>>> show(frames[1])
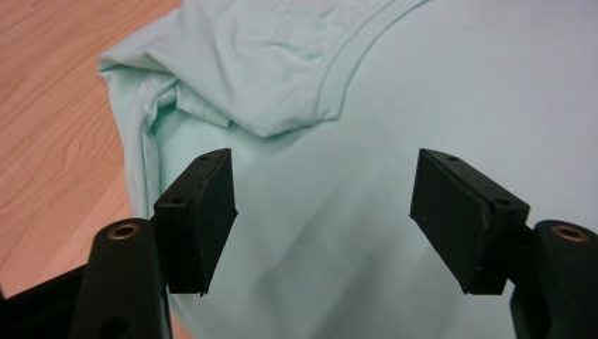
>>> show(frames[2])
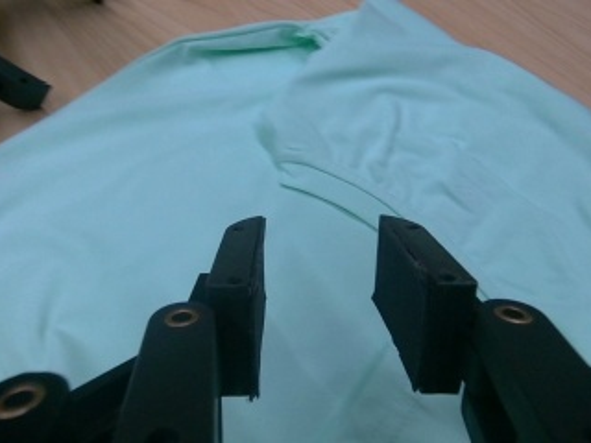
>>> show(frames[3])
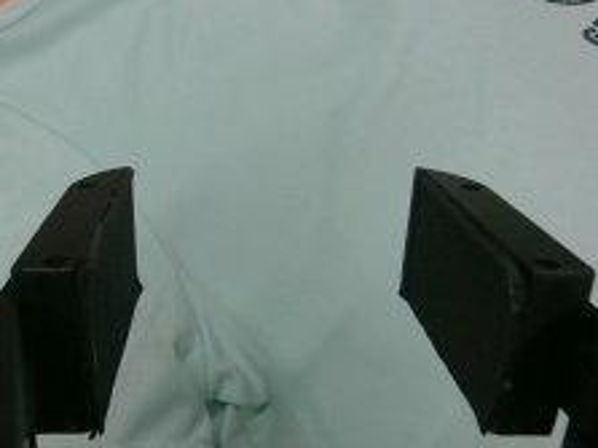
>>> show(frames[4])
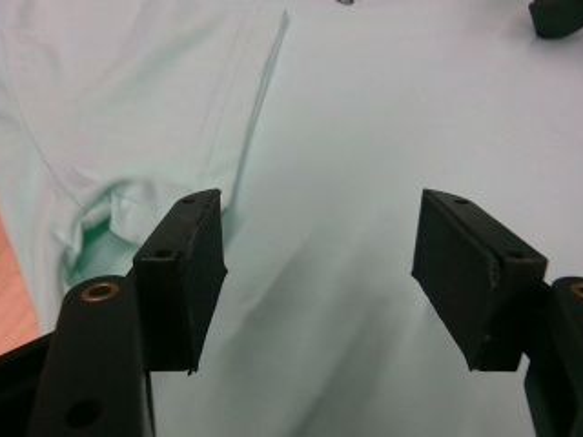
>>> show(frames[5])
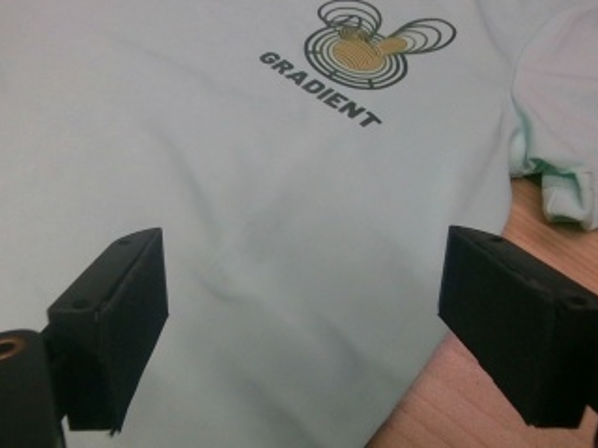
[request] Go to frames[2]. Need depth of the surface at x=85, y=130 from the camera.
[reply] 20.3 cm.
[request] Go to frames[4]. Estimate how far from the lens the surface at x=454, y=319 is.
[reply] 8.5 cm.
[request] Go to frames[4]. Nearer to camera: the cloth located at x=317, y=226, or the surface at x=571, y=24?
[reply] The cloth located at x=317, y=226.
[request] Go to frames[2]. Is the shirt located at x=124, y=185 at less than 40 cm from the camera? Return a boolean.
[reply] True
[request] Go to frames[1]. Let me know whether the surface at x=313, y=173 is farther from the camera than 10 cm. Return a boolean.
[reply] True
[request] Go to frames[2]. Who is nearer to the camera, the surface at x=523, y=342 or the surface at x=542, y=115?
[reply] The surface at x=523, y=342.
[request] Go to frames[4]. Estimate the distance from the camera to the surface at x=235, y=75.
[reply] 16.8 cm.
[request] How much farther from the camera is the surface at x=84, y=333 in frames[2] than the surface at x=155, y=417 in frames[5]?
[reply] 3.8 cm.
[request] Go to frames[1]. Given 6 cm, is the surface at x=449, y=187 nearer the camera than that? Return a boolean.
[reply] False
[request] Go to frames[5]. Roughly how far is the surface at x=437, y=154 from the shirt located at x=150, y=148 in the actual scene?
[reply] 11.8 cm.
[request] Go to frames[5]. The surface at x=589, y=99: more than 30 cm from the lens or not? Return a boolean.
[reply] False
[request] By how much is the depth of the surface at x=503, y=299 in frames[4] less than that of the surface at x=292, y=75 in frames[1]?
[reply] 10.0 cm.
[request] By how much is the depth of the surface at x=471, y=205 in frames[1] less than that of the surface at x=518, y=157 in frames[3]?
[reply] 12.8 cm.
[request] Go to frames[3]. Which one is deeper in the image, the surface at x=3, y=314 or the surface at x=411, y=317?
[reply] The surface at x=411, y=317.
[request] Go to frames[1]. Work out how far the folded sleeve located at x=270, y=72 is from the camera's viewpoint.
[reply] 17.5 cm.
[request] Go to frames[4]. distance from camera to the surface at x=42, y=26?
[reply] 18.1 cm.
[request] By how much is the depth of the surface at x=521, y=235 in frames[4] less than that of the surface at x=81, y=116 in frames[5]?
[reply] 3.3 cm.
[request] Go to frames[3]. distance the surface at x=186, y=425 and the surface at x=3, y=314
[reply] 9.1 cm.
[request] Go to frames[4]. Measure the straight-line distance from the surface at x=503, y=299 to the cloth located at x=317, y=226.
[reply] 7.2 cm.
